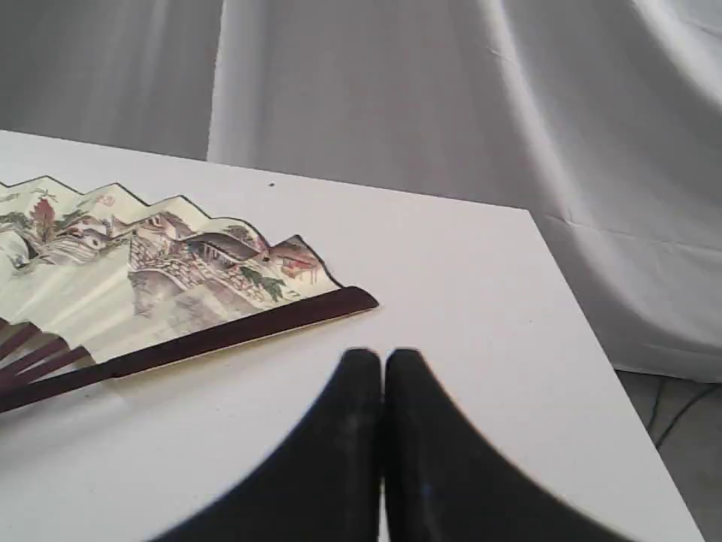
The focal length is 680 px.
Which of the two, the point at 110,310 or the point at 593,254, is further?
the point at 593,254

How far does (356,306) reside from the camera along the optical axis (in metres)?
0.499

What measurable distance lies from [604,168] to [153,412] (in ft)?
4.336

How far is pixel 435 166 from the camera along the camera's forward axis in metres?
1.457

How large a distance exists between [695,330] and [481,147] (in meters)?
0.767

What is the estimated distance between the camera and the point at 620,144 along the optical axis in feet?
4.814

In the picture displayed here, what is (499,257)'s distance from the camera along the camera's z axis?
60.6cm

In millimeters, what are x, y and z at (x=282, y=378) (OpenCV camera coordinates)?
(-48, 66, 426)

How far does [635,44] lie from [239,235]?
1.132m

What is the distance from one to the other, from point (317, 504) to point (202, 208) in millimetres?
544

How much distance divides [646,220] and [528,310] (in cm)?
116.2

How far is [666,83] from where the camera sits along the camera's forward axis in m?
1.398

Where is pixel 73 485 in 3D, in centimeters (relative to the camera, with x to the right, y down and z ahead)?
(-13.7, 10.2, 33.7)

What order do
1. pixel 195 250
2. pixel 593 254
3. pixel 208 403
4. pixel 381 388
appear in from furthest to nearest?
pixel 593 254 > pixel 195 250 > pixel 208 403 > pixel 381 388

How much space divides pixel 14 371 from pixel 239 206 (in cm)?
27.1

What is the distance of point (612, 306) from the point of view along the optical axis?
166.6 cm

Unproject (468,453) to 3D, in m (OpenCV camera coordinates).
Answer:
(0.012, 0.021, 0.080)

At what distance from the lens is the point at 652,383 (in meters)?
1.825

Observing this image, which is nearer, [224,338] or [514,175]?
[224,338]

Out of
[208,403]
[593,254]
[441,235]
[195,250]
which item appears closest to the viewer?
[208,403]

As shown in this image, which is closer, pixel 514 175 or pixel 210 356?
pixel 210 356

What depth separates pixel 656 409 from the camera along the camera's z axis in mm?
1735

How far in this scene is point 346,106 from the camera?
4.543 ft
